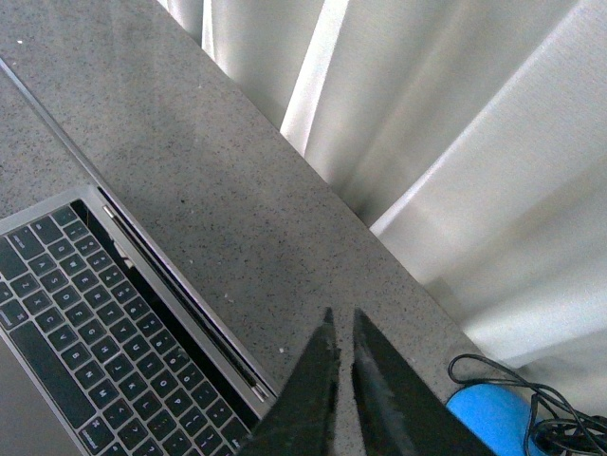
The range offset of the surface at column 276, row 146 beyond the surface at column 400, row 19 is 18.1 centimetres.
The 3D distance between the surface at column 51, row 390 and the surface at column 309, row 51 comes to 37.6 centimetres.
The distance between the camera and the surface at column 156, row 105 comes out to 46.3 centimetres.
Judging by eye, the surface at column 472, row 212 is 33.9 centimetres from the camera.
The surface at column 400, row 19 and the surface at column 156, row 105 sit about 30.6 centimetres from each other.
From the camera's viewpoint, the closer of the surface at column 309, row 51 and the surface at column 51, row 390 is the surface at column 51, row 390.
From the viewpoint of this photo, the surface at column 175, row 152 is 43.7 centimetres away.
